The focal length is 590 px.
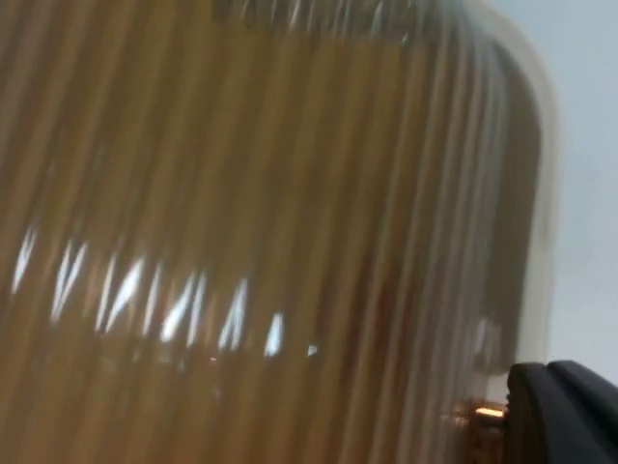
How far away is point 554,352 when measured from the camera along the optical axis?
288 millimetres

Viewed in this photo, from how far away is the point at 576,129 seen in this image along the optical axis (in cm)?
31.4

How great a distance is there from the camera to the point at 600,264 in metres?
0.29

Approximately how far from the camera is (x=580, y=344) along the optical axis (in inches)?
11.24

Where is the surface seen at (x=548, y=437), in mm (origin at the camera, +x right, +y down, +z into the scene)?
(36, 29, 91)

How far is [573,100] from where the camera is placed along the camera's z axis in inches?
12.58

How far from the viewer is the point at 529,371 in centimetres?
11.3

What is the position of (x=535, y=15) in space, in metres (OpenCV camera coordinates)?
(0.127, -0.129, 0.340)

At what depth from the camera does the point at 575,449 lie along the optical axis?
0.08m

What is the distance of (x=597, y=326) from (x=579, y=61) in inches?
5.67

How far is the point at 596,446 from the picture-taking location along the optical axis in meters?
0.08

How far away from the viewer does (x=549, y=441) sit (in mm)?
89

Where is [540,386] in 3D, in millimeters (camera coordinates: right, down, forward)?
(40, 25, 104)
